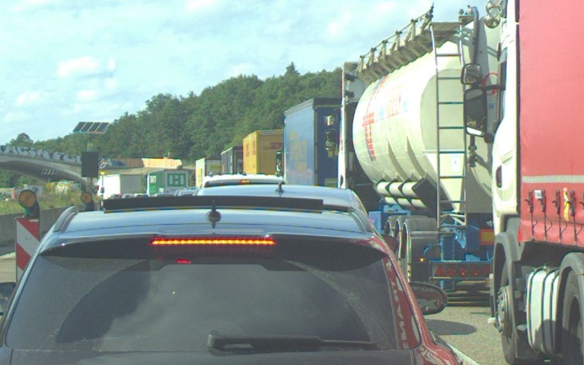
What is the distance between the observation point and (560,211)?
16.1 metres

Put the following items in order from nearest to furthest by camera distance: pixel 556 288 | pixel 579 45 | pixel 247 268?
pixel 247 268, pixel 579 45, pixel 556 288

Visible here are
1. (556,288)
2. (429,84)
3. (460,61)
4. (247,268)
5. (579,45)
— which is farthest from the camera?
(429,84)

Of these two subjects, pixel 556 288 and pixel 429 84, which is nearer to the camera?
pixel 556 288

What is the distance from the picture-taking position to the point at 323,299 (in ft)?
21.1

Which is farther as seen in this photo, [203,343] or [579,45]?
[579,45]

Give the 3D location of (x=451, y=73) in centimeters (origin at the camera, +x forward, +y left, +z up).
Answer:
(2621, -196, 133)

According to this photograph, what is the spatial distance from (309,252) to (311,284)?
0.32m

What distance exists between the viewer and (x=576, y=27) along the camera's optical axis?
1524cm

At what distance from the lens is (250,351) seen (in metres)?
6.50

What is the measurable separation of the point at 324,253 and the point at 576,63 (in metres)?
8.69

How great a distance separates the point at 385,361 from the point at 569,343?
31.4 ft

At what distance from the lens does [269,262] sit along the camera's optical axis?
6.65 metres

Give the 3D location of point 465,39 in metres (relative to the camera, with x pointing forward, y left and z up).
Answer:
(26.92, -2.19, 1.79)

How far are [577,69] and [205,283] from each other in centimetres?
904

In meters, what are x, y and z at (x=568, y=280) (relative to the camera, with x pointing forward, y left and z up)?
(16.04, -2.09, -0.73)

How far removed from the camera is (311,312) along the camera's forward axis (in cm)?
661

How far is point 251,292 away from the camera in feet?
21.5

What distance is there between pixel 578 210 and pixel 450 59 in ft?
38.4

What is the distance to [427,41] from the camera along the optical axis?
2893 centimetres

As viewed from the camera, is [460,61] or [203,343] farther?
[460,61]

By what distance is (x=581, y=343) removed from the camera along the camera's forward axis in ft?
50.3

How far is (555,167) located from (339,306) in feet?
32.2
